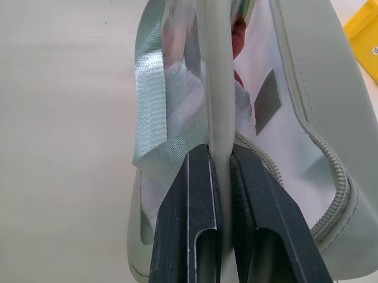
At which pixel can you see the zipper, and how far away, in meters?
[340,179], 0.083 meters

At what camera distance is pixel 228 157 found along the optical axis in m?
0.08

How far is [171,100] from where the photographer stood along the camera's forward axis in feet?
0.54

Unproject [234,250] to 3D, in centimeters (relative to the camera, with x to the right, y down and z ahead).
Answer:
(1.2, 3.0, 7.2)

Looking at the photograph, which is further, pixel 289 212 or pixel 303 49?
pixel 303 49

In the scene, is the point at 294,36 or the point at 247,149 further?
the point at 294,36

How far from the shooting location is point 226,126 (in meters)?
0.08

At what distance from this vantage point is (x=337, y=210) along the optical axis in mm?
81

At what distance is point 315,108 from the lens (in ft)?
0.34

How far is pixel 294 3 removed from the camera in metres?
0.13

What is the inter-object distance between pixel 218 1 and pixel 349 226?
0.275 feet

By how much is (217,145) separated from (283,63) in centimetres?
6.1

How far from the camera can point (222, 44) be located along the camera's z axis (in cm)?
8.2

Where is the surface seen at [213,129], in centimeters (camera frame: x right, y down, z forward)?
(0.8, -0.4, 8.1)

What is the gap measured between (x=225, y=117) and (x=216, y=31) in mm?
28

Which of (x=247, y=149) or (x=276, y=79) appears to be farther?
(x=276, y=79)

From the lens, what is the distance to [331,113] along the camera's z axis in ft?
0.33
